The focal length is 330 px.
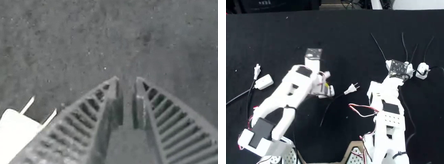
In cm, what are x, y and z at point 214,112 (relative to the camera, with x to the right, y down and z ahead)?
(5.3, 1.6, 16.4)

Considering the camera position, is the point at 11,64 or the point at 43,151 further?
the point at 11,64

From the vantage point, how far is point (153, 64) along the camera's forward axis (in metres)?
0.176

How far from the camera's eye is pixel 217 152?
9.2 cm

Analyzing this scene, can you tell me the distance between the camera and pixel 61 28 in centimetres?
19.1

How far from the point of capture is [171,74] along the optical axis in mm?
172

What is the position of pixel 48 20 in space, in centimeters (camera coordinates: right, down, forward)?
(-3.5, -3.5, 19.3)

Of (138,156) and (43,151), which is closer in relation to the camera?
(43,151)

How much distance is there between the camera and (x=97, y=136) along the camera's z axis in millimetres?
104

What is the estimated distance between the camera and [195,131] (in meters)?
0.101

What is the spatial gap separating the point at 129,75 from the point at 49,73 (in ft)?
0.146

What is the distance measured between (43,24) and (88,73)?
0.041 m

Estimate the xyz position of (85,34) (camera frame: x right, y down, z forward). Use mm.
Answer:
(-13, -27, 187)

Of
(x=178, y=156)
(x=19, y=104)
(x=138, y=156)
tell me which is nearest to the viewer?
(x=178, y=156)

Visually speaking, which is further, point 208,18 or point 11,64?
point 11,64

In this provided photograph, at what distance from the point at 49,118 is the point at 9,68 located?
0.038 m

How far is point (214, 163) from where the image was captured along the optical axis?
89 millimetres

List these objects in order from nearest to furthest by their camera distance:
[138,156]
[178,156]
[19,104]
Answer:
1. [178,156]
2. [138,156]
3. [19,104]

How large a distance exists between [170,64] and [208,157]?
0.289ft

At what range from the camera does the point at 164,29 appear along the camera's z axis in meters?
0.178

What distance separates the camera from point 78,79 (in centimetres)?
18.3

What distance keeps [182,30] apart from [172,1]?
0.061 feet
